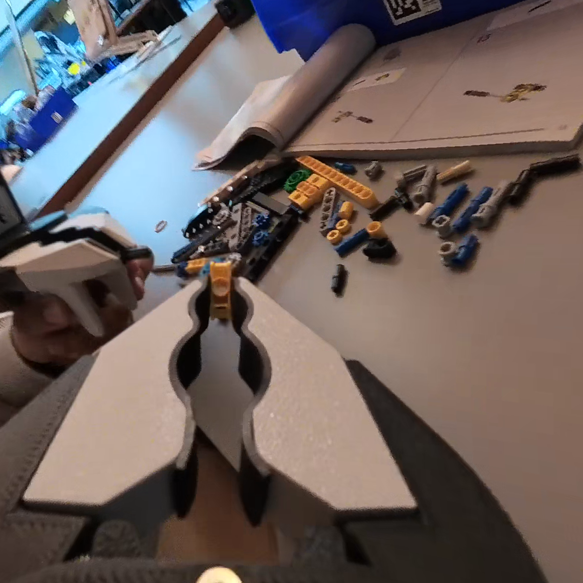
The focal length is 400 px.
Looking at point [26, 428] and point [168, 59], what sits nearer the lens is point [26, 428].
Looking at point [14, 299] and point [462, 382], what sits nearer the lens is point [462, 382].
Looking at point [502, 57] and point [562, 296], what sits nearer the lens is point [562, 296].
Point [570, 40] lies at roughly 0.242 m from the camera.
